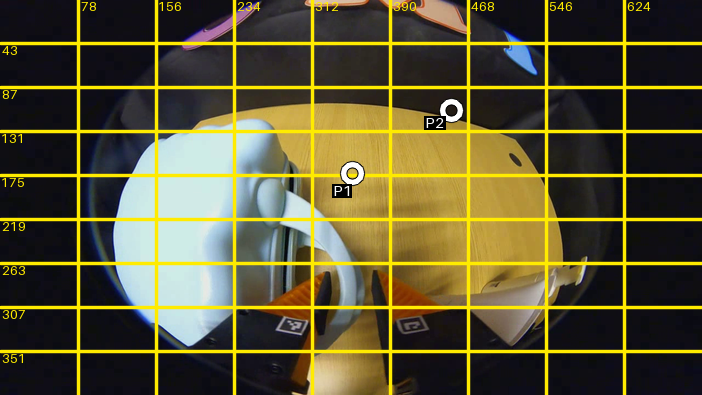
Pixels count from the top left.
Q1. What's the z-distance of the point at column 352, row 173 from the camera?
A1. 278 millimetres

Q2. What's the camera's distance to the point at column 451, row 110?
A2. 357 millimetres

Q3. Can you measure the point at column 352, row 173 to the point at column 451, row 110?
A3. 361 millimetres

